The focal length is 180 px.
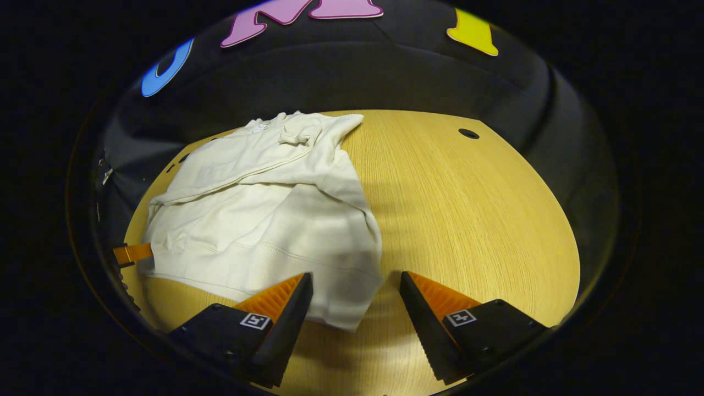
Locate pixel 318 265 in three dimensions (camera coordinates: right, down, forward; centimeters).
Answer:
(-3.4, 6.9, 15.9)

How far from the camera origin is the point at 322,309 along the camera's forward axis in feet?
0.419

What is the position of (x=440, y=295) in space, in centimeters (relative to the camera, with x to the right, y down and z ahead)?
(6.0, 7.2, 9.5)

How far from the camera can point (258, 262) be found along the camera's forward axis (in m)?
0.149

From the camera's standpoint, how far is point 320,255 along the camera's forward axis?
166mm

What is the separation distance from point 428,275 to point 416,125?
14.46 inches

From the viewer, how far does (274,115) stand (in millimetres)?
436

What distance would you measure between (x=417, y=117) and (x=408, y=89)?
0.093 metres

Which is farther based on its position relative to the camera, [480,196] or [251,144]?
[251,144]

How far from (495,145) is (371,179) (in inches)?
14.06

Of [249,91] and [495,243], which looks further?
[249,91]

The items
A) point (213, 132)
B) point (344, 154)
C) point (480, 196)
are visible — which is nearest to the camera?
point (480, 196)

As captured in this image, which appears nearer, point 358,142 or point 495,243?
point 495,243

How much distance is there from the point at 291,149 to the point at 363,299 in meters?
0.284

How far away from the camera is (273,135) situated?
1.134 feet

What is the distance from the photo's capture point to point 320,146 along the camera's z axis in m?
0.261

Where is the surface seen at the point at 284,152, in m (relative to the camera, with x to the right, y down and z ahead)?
(-0.123, -0.101, 0.287)

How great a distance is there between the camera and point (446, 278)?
142mm

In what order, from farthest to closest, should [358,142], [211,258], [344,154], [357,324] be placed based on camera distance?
[358,142], [344,154], [211,258], [357,324]

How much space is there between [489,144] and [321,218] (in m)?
0.423

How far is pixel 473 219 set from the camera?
18.4 cm

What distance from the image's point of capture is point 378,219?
0.649 ft

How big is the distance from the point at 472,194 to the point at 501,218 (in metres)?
0.061
